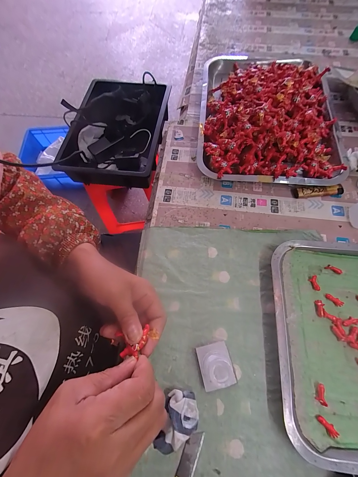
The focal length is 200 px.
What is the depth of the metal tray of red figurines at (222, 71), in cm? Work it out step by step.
Edges: (196, 157), (346, 157)
True span ≈ 29.5 cm
Apparent span = 346 − 196 = 150 px
Depth = focal length × true span / apparent span = 200 × 29.5 / 150 = 39.3 cm
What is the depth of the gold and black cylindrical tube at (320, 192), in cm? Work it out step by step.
Edges: (291, 193), (343, 190)
True span ≈ 9.1 cm
Apparent span = √((343 − 291)² + (193 − 190)²) = 52 px
Depth = focal length × true span / apparent span = 200 × 9.1 / 52 = 35.0 cm
